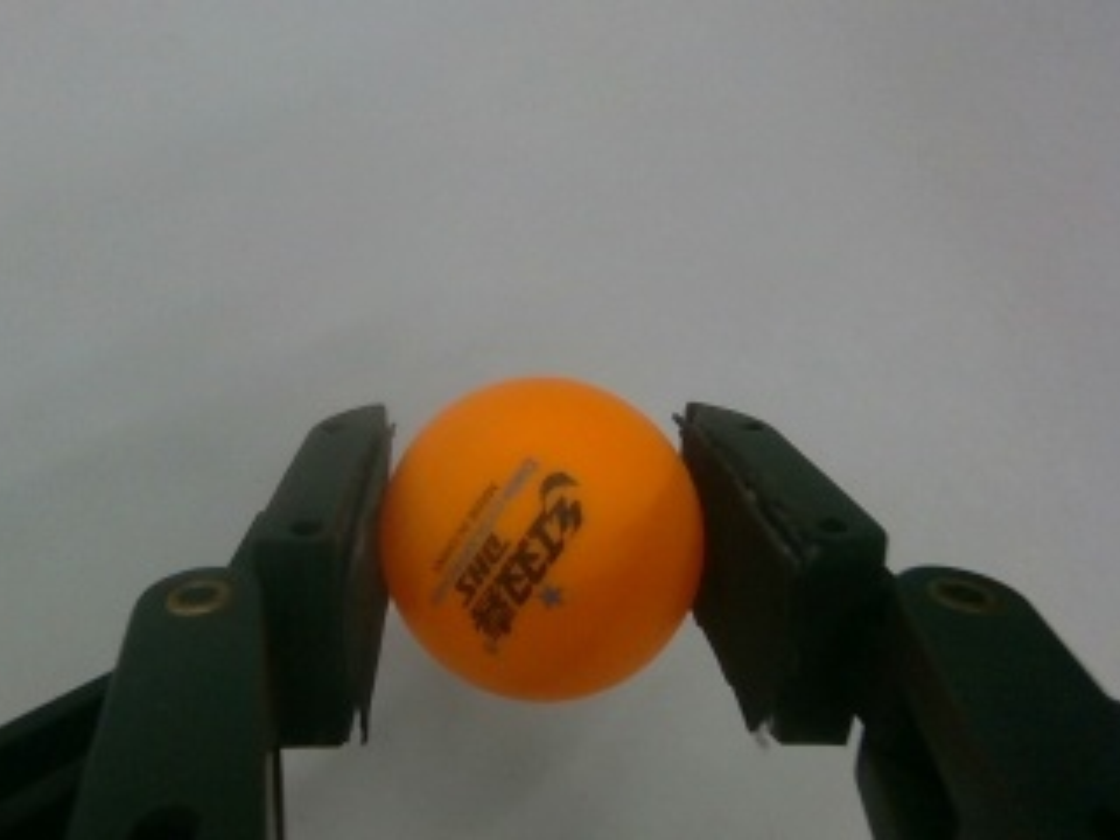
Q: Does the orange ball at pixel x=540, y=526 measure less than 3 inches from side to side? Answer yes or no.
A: Yes
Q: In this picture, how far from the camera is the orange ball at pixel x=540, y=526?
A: About 7.9 centimetres
